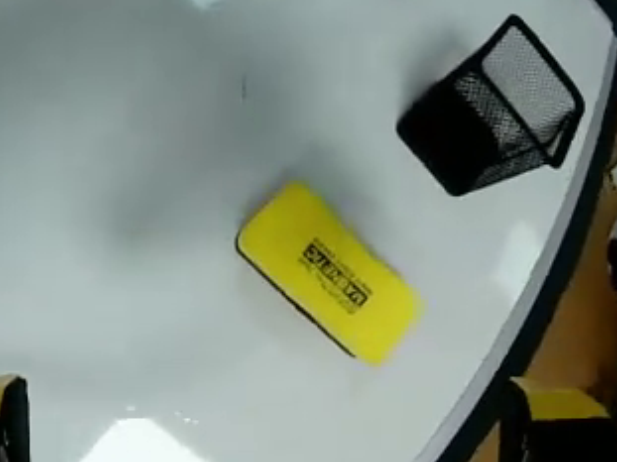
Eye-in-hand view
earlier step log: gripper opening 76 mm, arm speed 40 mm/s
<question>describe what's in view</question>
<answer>A yellow block with dark printing and a black mesh holder sit on a glossy white surface, with parts of a gripper showing at the lower edges.</answer>
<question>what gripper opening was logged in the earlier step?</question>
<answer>76 mm</answer>
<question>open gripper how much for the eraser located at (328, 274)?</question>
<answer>Approximately 5.1 centimeters.</answer>
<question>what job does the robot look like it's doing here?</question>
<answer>probably picking up the yellow eraser</answer>
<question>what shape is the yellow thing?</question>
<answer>rectangular block</answer>
